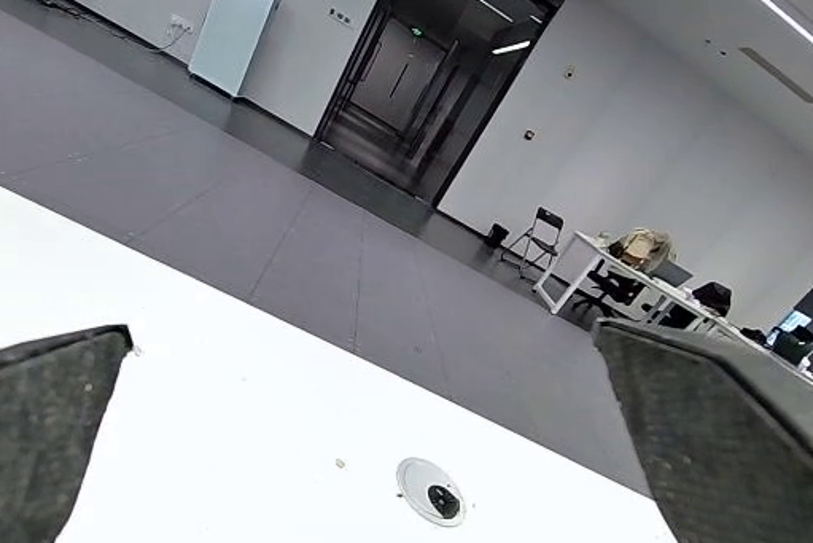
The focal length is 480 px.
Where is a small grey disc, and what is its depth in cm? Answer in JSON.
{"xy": [428, 489], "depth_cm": 36.4}
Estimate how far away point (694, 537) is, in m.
0.069
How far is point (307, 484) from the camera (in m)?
0.306
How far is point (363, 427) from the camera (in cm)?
38.3
